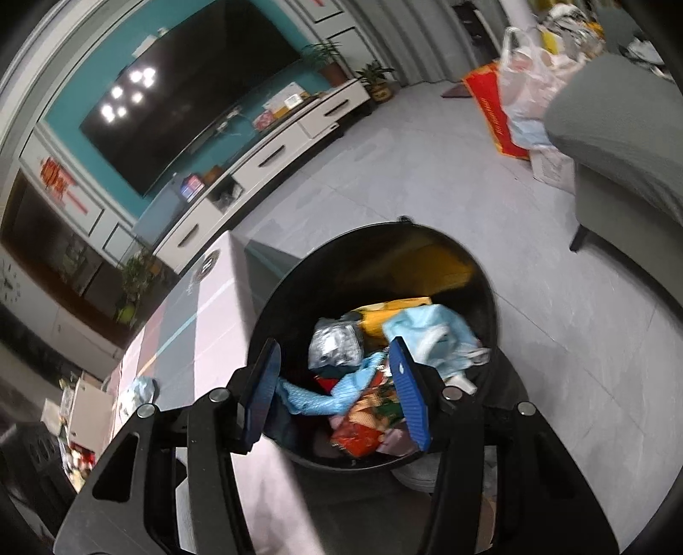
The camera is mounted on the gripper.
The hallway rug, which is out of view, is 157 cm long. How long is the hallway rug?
The hallway rug is 157 cm long.
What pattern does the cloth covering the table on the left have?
The tablecloth has broad stripes in different colours.
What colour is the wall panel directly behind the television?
The wall panel behind the television is teal.
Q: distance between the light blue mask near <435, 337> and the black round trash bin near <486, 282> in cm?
5.3 cm
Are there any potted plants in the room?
Yes, there are.
